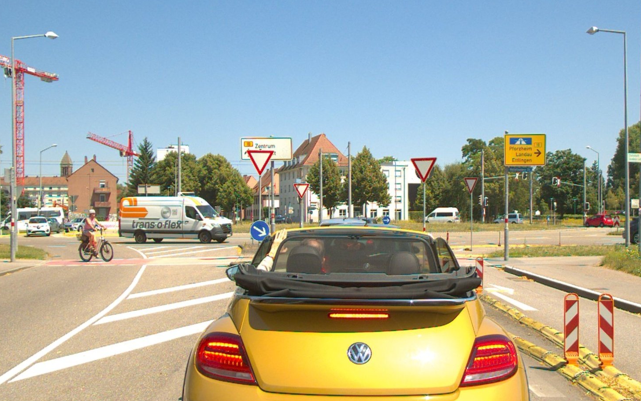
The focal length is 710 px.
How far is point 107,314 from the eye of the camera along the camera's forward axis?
39.1 feet

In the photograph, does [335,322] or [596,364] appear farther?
[596,364]

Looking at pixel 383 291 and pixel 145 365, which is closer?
pixel 383 291

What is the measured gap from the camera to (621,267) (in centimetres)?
1886

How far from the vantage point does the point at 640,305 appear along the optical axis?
11.8m

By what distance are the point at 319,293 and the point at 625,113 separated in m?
32.2

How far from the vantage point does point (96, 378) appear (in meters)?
6.94

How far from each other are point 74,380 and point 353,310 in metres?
4.57

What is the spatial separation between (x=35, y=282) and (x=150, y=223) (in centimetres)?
2331

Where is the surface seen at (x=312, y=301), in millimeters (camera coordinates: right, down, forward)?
(-36, 448, 3312)

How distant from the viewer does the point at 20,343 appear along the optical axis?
30.5ft

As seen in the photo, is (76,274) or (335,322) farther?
(76,274)

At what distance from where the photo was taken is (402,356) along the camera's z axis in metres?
3.26

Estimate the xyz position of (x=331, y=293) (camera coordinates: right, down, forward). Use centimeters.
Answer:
(5, 45, 362)

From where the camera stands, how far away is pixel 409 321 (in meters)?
3.43

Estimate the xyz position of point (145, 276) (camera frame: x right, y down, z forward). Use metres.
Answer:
(-4.78, 1.98, 19.71)

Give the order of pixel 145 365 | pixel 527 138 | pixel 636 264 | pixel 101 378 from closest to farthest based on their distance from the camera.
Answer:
pixel 101 378, pixel 145 365, pixel 636 264, pixel 527 138

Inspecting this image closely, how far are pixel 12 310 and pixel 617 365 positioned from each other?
1030 cm

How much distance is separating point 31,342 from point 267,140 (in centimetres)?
1676

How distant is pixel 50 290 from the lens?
16.5 m

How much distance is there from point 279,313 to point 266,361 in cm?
27

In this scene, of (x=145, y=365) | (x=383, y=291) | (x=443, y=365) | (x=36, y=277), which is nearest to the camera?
(x=443, y=365)

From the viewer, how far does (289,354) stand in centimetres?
330
